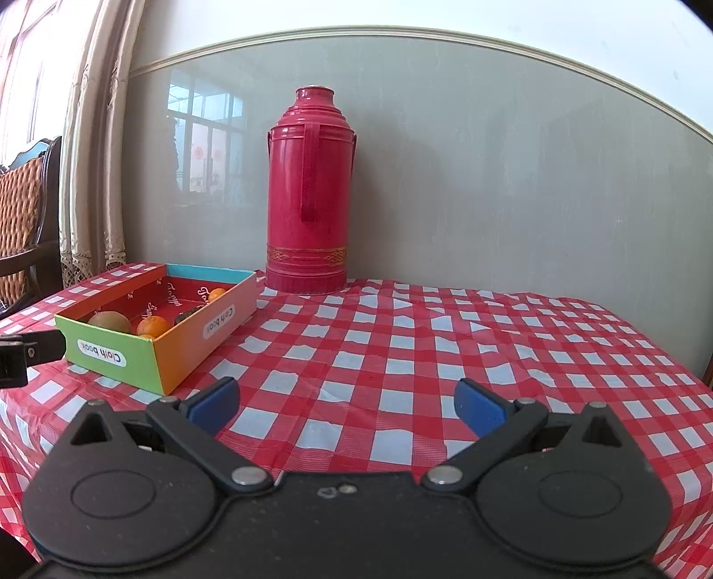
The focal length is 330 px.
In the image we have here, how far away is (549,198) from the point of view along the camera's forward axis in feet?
1.899

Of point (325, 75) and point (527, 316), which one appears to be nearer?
point (527, 316)

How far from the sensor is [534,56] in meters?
0.484

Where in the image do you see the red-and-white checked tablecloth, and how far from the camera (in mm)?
(424, 339), 417 mm

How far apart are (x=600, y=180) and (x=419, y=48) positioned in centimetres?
48.2

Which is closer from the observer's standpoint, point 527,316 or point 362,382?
point 362,382

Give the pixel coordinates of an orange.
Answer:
(153, 326)

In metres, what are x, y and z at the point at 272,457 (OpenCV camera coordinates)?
(-0.054, 0.111, 0.213)

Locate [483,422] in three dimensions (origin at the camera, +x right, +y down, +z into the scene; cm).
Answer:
(4.6, 4.1, 10.2)

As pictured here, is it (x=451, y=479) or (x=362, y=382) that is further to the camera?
(x=362, y=382)

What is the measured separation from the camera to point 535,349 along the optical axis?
0.395 metres

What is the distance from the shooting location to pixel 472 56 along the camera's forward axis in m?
0.516

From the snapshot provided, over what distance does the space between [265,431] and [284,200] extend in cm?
38.9

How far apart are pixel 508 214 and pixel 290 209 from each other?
1.405ft

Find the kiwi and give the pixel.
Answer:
(109, 322)

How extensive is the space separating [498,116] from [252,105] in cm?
52.5

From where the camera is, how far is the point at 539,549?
0.033m

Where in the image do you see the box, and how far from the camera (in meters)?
[178, 343], 0.278 meters

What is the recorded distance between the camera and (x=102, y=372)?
0.267 m

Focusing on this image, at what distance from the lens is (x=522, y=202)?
0.593 metres

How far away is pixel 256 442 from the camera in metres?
0.227
